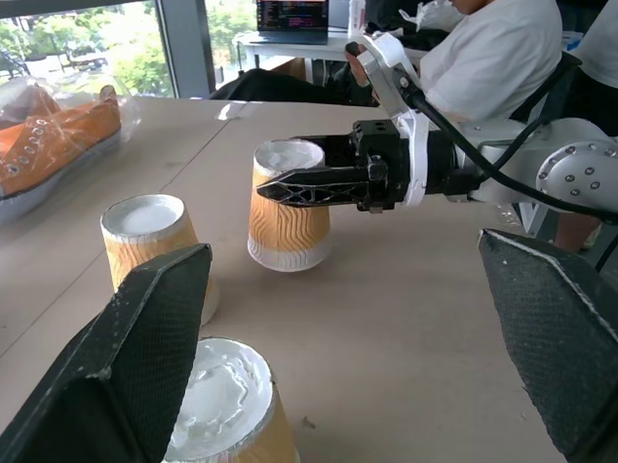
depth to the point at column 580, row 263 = 2.8 inches
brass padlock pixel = not in the image
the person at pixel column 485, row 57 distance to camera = 32.4 inches
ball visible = N
